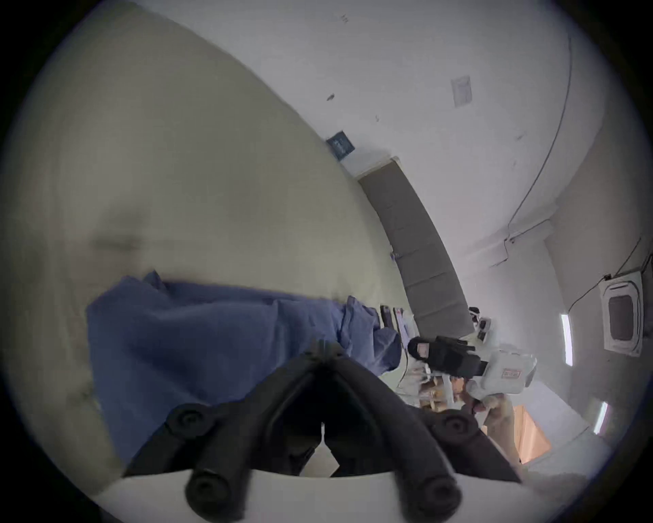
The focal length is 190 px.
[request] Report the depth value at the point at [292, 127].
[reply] 542 mm
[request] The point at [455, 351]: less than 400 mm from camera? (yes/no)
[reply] yes
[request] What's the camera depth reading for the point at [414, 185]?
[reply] 1516 mm
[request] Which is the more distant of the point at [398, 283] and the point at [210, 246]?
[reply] the point at [398, 283]
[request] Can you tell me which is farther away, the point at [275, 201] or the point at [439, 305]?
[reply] the point at [439, 305]
